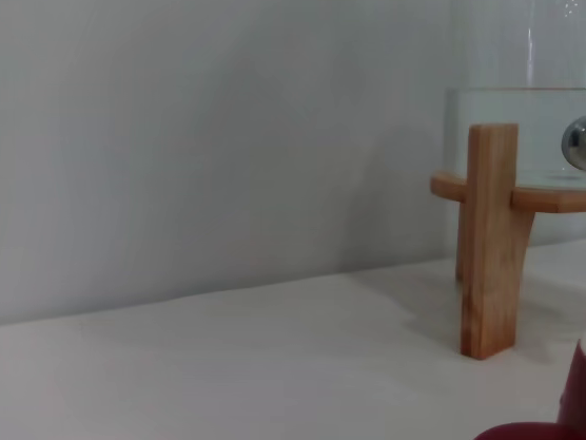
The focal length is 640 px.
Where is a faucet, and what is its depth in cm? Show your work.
Location: (577, 145)
Edges: (573, 121), (573, 166)
Size in the image = 166 - 121 = 45 px
True size ≈ 2.6 cm
Distance from the camera = focal length · true size / size in the image = 640 · 2.6 / 45 = 37.0 cm
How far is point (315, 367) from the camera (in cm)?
37.3
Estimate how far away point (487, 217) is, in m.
0.373
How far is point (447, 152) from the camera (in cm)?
45.4
